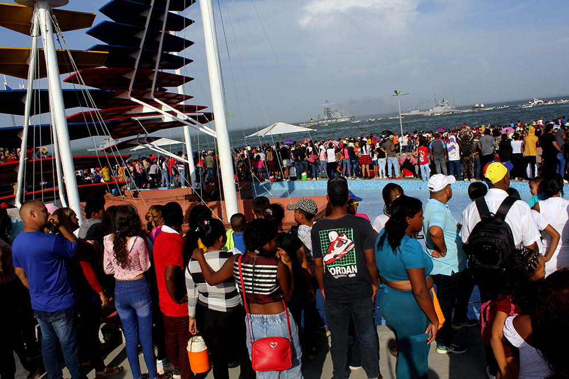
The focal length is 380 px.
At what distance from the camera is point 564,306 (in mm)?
1649

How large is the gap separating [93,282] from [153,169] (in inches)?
670

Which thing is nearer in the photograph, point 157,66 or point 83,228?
point 83,228

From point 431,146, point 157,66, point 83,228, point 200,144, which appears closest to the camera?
point 83,228

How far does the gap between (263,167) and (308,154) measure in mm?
2076

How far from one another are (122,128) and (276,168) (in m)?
7.53

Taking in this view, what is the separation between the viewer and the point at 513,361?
205 cm

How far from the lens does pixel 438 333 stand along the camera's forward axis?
11.1ft

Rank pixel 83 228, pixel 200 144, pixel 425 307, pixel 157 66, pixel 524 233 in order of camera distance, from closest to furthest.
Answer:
pixel 425 307 → pixel 524 233 → pixel 83 228 → pixel 157 66 → pixel 200 144

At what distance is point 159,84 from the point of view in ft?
38.5

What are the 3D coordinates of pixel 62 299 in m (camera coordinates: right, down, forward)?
(-1.89, 0.94, 3.26)

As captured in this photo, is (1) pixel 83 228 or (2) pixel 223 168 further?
(2) pixel 223 168

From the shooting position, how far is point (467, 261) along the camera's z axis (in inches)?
139

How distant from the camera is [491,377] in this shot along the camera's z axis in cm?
294

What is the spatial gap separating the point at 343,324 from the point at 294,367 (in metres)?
0.50

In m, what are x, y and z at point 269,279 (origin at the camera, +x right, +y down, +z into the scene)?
(-0.10, 0.61, 2.59)

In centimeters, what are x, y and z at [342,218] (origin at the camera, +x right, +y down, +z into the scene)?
(44, 22, 290)

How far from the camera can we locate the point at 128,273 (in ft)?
10.7

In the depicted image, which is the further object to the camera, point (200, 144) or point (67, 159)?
point (200, 144)

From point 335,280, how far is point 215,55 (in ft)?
15.6

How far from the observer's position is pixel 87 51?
24.1 ft

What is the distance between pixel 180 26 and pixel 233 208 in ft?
21.3

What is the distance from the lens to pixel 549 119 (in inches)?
2271
